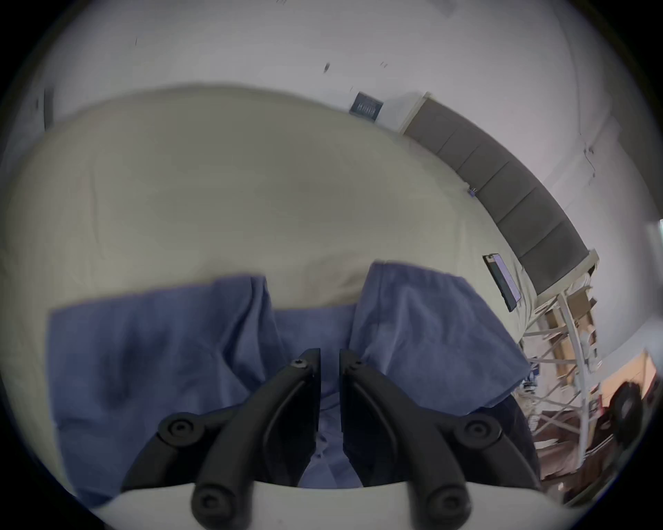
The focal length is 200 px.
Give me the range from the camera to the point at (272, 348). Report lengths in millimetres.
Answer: 113
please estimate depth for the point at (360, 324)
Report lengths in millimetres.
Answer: 136
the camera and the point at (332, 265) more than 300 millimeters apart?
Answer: No
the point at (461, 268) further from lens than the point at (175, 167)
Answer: Yes
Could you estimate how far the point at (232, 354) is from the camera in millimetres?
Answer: 103
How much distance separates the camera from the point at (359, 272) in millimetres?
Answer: 194
